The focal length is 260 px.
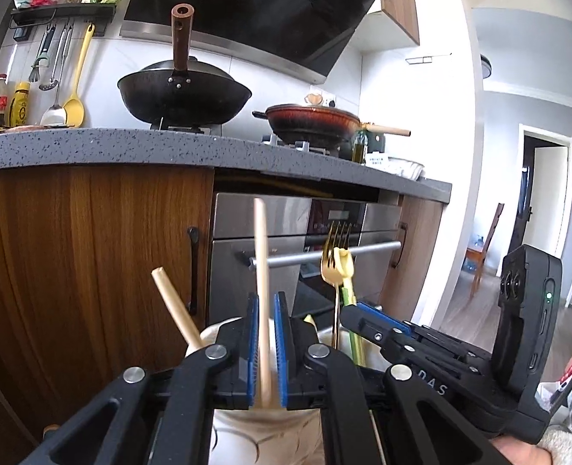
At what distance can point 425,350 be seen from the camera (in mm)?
132

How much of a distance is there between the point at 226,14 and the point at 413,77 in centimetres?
92.8

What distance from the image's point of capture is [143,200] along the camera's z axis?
32.5 cm

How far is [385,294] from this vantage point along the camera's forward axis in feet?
2.806

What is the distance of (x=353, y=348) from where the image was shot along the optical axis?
0.710 ft

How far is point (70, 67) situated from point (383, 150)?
1.388 metres

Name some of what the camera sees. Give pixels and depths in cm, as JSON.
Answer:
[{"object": "pale wooden chopstick", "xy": [262, 265], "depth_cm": 14.1}, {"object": "cream holder", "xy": [242, 461], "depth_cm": 10.1}]

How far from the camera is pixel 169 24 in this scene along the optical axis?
0.617 m

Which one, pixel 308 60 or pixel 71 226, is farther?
pixel 308 60

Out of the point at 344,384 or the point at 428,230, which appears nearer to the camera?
the point at 344,384

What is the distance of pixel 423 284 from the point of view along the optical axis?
3.670 feet

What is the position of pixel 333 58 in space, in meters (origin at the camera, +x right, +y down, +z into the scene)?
(0.231, -0.788, 0.990)

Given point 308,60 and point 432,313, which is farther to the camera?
point 432,313

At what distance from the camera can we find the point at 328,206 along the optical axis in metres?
0.557

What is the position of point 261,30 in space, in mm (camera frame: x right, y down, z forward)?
(-74, -775, 785)

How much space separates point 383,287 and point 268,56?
980 millimetres

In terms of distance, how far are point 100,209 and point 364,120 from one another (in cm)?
139.3

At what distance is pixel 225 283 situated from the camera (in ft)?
1.469
